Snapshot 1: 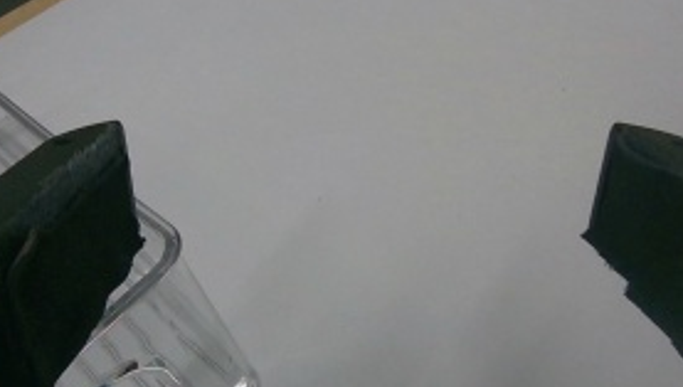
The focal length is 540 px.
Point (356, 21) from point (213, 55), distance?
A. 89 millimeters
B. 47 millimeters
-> A
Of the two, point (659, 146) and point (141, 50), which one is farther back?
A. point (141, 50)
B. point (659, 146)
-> A
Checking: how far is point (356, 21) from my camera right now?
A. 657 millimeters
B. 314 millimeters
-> B
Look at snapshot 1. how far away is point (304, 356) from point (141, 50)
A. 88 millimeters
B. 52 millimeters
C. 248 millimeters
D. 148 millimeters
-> C
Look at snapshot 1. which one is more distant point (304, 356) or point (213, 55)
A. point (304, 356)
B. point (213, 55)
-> B
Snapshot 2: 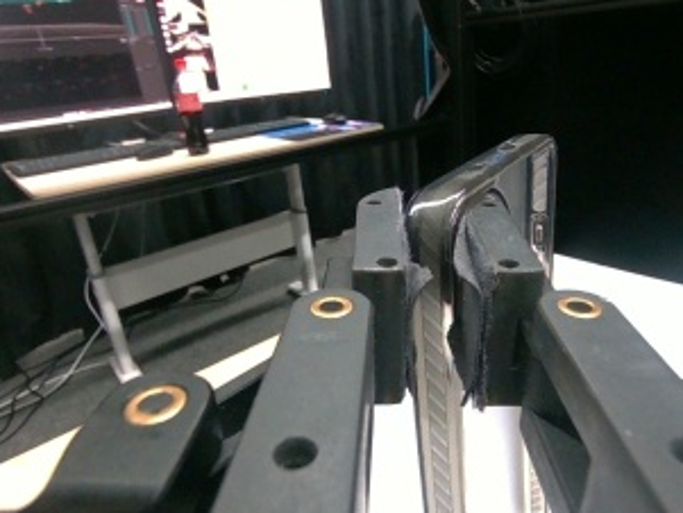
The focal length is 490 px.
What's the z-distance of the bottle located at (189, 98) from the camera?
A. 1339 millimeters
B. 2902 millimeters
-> A
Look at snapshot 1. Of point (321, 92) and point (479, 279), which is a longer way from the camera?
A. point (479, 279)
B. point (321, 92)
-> B
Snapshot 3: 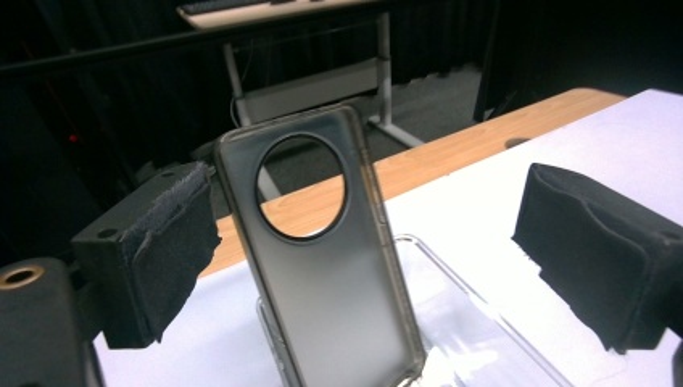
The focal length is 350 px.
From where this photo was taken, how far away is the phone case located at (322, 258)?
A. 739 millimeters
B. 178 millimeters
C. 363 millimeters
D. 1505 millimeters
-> B
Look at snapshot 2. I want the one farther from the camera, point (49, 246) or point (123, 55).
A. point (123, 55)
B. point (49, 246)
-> B
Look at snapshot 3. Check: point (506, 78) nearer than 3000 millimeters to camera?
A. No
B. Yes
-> B
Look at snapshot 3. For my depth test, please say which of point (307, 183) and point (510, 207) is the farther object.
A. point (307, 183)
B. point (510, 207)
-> A
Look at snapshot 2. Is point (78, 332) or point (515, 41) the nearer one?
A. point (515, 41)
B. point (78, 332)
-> A
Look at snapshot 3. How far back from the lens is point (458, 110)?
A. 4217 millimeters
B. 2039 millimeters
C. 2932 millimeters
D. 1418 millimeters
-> B
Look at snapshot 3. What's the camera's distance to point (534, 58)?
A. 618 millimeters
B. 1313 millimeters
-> B
